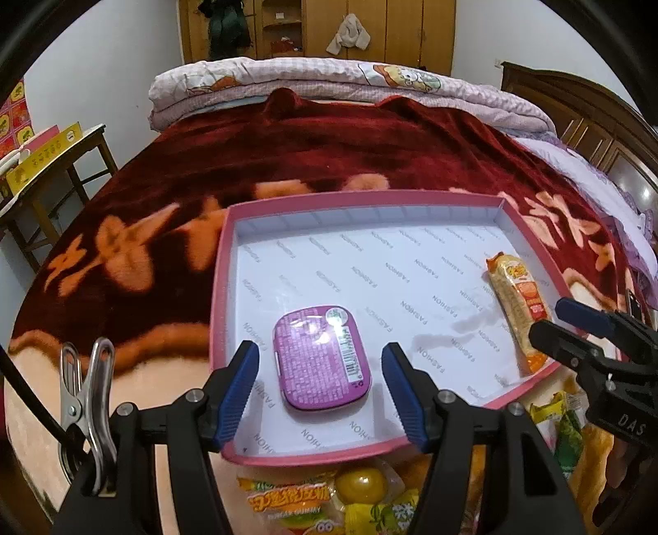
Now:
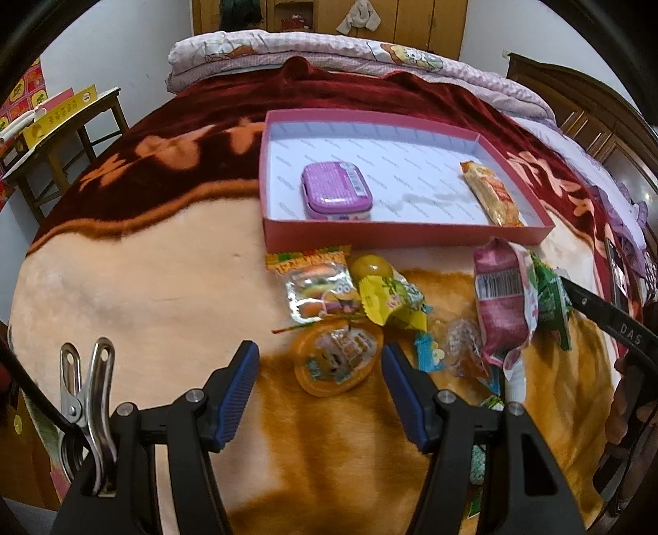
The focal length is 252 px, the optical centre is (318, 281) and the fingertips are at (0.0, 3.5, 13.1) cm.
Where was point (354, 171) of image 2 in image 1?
[346, 328]
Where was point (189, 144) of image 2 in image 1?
[139, 253]
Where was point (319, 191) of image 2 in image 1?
[296, 379]
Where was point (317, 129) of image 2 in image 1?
[297, 223]
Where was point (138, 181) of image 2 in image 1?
[91, 300]
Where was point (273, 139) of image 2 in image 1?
[241, 242]
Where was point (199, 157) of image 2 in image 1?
[152, 274]
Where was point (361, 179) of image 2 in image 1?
[355, 345]
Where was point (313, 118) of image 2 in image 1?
[290, 209]
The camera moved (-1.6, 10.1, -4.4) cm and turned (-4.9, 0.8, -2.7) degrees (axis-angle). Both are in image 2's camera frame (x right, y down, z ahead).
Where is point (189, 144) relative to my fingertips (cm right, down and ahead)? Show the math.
Same point in image 1: (139, 253)
Lens distortion: too large to triangulate
Estimated depth ≈ 21.6 cm
Right of the camera ≈ -13.9 cm
Down from the camera ≈ -14.7 cm
From the fingertips = (right, down, depth) - fingertips = (-13.9, -14.7, 21.6) - (0.0, 3.5, 13.1) = (-13.9, -18.2, 8.5) cm
Would closing now pinch that exact spot? no
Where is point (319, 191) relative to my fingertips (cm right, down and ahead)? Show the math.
Same point in image 1: (296, 379)
Lens distortion: small
With the camera's turn undone = (296, 379) rotated by (4.9, -0.8, 2.7) degrees = (289, 354)
Disparity in y = 354 - 191 = 163 px
Pixels from centre = 354 - 281 = 73 px
Depth = (focal length * move down - pixels from centre * move ahead) / disparity = (252 * 10.1 - 73 * (-4.4)) / 163 = (2545.2 - (-321.2)) / 163 = 2866.4 / 163 = 17.6 cm
Right of the camera ≈ 0.1 cm
Down from the camera ≈ -6.6 cm
From the fingertips = (right, down, depth) - fingertips = (0.1, -6.6, 17.6) - (0.0, 3.5, 13.1) = (0.1, -10.1, 4.5) cm
Would closing now pinch that exact spot? no
